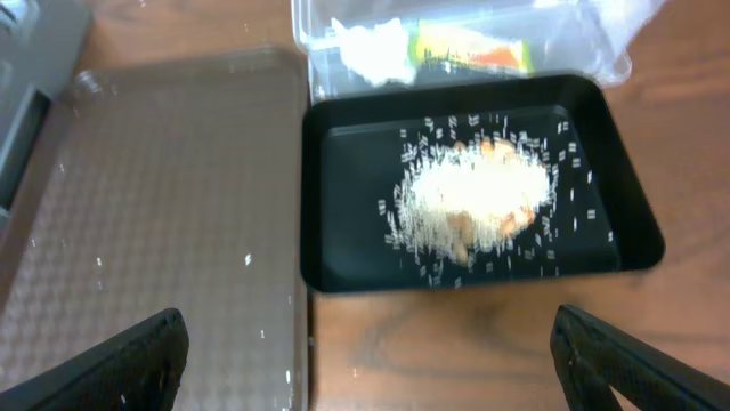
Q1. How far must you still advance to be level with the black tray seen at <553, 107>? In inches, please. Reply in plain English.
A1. 11.6 inches forward.

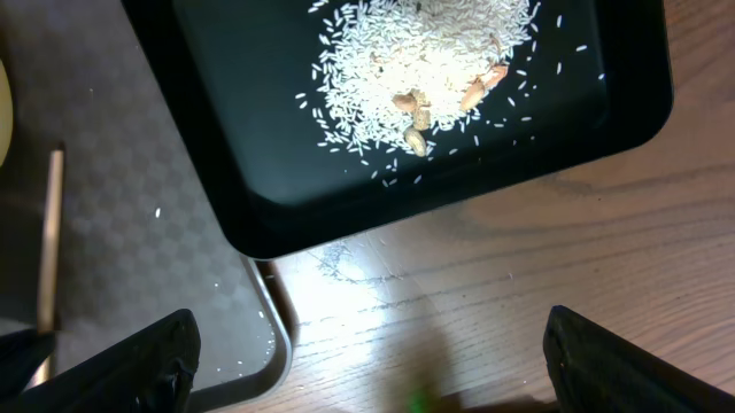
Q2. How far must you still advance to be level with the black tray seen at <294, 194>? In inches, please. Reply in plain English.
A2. 6.6 inches forward.

